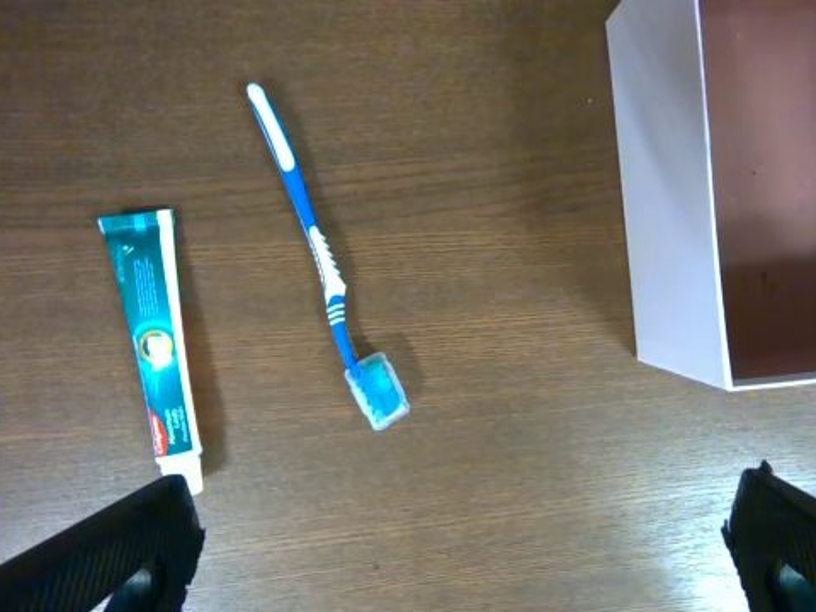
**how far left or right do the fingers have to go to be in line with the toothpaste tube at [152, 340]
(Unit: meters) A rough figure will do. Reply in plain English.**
Measured sideways from the fingers, the position of the toothpaste tube at [152, 340] is 0.16 metres to the left.

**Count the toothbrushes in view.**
One toothbrush

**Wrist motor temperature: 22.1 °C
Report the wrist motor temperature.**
The wrist motor temperature is 22.1 °C.

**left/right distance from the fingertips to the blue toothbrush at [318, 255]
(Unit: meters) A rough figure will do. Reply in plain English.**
Lining my fingers up with the blue toothbrush at [318, 255] takes a sideways move of 0.08 metres to the left.

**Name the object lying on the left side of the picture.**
It is a tube of toothpaste.

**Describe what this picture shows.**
A blue and white toothbrush with a capped head and a teal toothpaste tube lie on a brown wooden surface beside an open white box, with black gripper fingers at the bottom corners.

